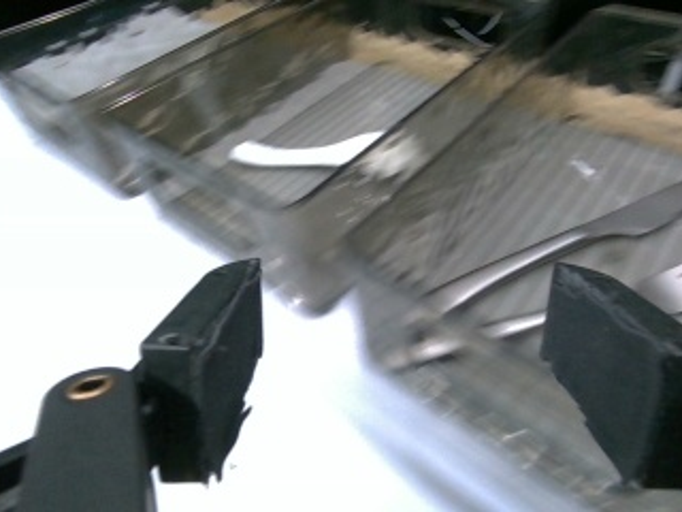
1. The knife at (589, 237) nearer to the lens than the point at (45, 133)? Write 1 for yes and 0 for no.
1
2. Identify whichever of the point at (525, 419) and the point at (378, 52) lies farther from the camera.
point at (378, 52)
3. Let me know whether the point at (105, 65) is farther from the camera than 300 millimetres. Write 1 for yes and 0 for no.
1
4. Find the real distance, not the image one, between the point at (525, 419) and the knife at (589, 237). I need it in mm. Leave out the unit.
140
